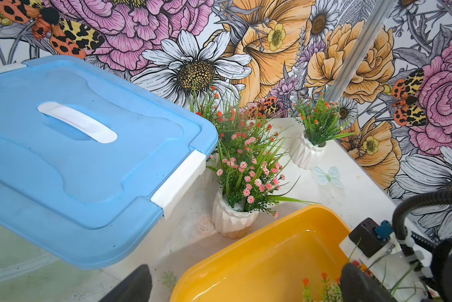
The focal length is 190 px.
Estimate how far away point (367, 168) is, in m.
0.750
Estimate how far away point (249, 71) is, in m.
0.601
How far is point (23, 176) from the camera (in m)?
0.197
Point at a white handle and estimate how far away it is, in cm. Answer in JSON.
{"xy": [74, 117], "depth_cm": 25.8}
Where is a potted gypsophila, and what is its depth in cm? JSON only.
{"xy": [318, 116], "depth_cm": 54.0}
